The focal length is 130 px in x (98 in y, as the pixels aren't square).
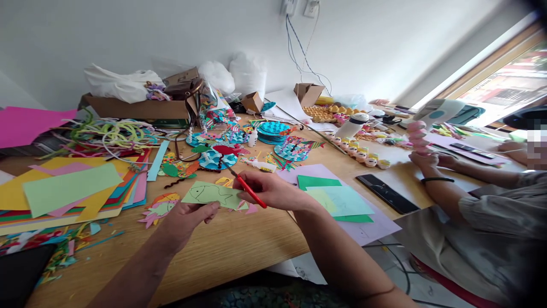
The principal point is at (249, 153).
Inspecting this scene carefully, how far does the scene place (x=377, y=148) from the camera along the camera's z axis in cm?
72.7

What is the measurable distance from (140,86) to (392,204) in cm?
94.2

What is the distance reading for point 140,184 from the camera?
372 mm

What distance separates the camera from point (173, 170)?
42.5 cm

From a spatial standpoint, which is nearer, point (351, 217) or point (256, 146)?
point (351, 217)

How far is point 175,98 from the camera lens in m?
0.51

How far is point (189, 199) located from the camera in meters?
0.20

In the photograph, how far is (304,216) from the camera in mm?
202

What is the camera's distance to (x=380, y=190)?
1.476 ft

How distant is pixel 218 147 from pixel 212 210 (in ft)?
0.82

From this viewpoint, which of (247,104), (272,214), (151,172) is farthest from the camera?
(247,104)

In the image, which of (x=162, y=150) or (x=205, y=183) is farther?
(x=162, y=150)

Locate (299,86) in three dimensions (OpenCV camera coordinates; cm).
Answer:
(36.9, -65.8, 99.5)

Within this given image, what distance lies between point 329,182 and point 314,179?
0.05 meters

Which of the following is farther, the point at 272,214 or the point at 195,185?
the point at 272,214

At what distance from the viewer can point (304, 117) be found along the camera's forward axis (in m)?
0.89

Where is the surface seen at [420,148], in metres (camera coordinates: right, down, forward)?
(0.736, -0.026, 0.578)

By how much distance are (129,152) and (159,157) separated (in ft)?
0.35

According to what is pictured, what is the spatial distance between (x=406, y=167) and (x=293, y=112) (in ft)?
2.29

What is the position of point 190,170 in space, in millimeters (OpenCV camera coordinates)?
(-191, 74, 429)

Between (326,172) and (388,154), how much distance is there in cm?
49.0

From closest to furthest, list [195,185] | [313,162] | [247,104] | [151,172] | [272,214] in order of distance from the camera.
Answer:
[195,185], [272,214], [151,172], [313,162], [247,104]

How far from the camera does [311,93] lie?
104.0 centimetres
